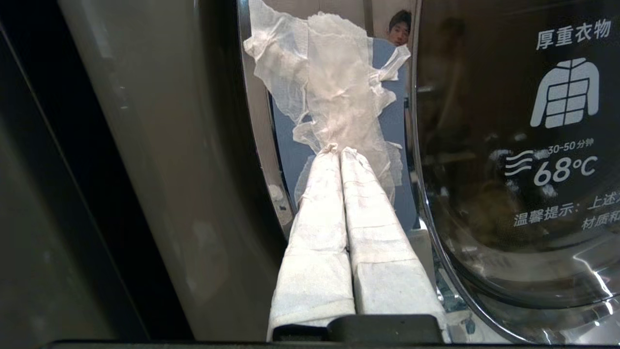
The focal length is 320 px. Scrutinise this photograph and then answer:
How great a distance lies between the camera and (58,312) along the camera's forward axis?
203 mm

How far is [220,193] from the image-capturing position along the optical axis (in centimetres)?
18.9

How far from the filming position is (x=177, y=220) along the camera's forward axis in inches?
7.60

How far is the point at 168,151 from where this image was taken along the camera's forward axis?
0.587ft

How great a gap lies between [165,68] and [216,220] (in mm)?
90

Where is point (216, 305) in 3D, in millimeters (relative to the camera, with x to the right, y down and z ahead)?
(-61, 85, 212)

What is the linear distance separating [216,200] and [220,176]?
0.016m

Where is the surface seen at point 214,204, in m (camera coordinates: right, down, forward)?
(-0.056, 0.016, 0.191)

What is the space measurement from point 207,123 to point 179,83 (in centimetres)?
2.5

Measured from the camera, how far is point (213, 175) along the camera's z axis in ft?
0.606

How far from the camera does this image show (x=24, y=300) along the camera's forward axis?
19.0cm

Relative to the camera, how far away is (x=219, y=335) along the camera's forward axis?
215mm

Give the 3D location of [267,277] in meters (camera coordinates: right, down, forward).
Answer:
(-0.027, 0.067, 0.213)

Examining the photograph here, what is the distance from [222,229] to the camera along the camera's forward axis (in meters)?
0.197

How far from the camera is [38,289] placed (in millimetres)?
194

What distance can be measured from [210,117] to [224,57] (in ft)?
0.106

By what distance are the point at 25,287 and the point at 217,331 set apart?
4.59 inches
